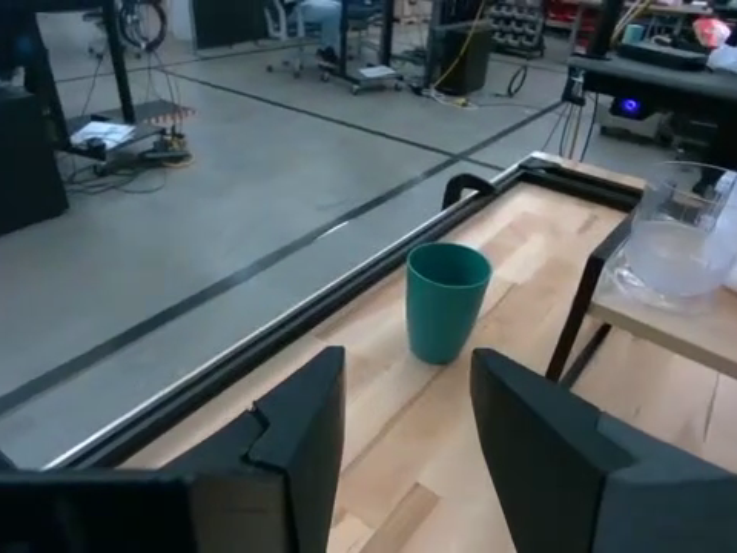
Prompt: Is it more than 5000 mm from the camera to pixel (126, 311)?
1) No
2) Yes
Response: 1

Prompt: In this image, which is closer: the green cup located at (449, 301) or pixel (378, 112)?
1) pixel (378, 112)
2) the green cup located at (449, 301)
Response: 2

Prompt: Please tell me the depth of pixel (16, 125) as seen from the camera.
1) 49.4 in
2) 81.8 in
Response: 2

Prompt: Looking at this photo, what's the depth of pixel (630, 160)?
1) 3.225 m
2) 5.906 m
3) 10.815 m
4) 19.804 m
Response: 1

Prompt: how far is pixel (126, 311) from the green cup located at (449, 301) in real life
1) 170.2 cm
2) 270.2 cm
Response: 1

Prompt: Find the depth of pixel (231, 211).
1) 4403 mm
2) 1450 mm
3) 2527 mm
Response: 3

